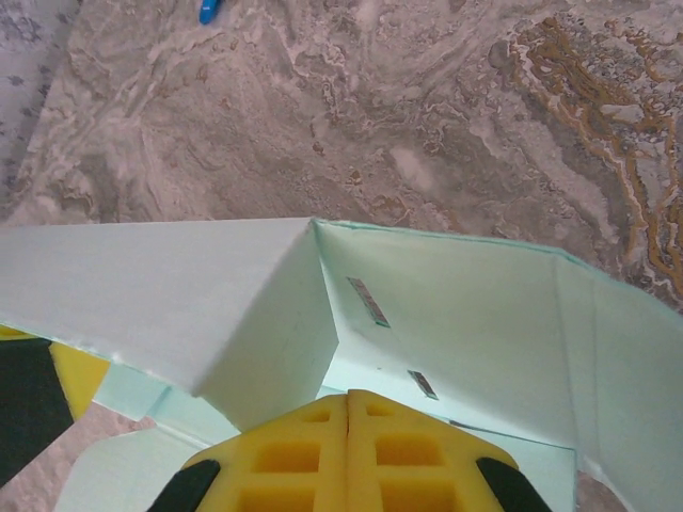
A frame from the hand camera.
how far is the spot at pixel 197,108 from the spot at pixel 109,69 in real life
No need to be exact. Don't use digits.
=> Fifteen centimetres.
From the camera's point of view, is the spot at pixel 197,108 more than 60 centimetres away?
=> Nope.
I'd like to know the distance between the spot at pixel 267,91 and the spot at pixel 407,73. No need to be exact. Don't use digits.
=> Ten centimetres.
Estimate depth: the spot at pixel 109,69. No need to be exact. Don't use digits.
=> Thirty-nine centimetres.
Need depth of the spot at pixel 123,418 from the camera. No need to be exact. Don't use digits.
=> Thirty centimetres.
